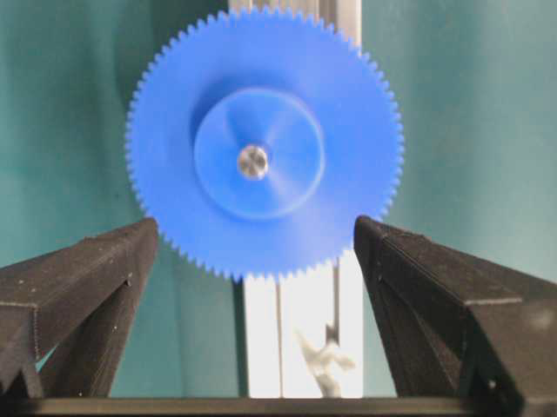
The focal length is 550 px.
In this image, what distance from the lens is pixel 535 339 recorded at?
9.1 centimetres

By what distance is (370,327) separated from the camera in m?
0.292

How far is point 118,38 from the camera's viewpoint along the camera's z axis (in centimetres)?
26.5

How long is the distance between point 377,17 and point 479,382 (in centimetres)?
20.0

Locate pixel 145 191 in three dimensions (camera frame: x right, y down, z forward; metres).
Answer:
(-0.050, -0.005, 0.224)

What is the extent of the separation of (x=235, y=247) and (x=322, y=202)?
41mm

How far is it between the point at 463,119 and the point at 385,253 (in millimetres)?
151

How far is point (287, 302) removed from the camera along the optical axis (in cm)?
27.0

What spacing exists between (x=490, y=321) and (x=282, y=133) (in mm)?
126

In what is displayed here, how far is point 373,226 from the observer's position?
0.149m

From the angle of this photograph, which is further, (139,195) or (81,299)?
(139,195)

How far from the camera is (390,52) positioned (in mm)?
257

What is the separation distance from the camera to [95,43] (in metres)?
0.266

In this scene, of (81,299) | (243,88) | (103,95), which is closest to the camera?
(81,299)

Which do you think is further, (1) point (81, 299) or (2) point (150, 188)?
(2) point (150, 188)

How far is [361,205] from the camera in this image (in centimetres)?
22.1

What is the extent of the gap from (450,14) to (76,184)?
0.198 meters

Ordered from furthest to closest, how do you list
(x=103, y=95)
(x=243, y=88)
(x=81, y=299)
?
1. (x=103, y=95)
2. (x=243, y=88)
3. (x=81, y=299)

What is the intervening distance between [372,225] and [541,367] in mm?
65

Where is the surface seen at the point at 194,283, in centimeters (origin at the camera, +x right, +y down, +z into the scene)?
(-3.8, 4.1, 28.6)

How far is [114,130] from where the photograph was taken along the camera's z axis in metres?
0.273

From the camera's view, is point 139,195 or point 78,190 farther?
point 78,190

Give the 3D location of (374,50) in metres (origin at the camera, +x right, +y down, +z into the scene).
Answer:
(0.049, -0.072, 0.258)
